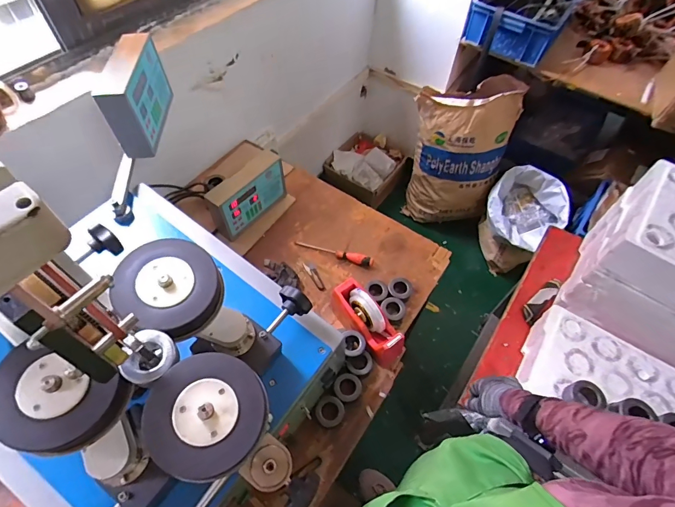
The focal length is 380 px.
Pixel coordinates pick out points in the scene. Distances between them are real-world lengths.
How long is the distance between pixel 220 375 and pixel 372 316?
45.2 cm

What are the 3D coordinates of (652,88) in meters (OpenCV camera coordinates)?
(1.099, -0.575, 1.340)

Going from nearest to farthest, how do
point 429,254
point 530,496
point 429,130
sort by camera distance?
point 530,496, point 429,254, point 429,130

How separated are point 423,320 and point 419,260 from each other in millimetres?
646

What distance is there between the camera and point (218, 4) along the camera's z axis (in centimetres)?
102.8

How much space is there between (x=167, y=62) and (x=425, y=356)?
1.336 metres

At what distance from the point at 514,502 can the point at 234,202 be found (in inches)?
33.82

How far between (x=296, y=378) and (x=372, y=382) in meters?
0.247

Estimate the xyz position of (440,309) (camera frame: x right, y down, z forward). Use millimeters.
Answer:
(446, 241, 1672)

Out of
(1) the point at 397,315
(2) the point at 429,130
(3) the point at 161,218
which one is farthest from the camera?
(2) the point at 429,130

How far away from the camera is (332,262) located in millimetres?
1054

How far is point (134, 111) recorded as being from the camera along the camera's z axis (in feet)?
2.404

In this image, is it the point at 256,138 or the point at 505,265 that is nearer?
the point at 256,138

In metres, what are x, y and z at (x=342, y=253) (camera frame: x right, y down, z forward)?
(0.013, 0.001, 1.037)

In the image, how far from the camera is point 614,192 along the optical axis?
1.477m

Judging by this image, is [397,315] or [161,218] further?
[397,315]

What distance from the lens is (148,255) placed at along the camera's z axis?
0.525 meters

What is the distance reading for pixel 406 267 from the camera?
1052 mm

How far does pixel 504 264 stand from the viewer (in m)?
1.705

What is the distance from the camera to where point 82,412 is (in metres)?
0.430

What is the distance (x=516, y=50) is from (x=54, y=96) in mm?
1387

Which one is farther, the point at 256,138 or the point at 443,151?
the point at 443,151

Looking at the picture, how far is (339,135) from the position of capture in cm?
188.2
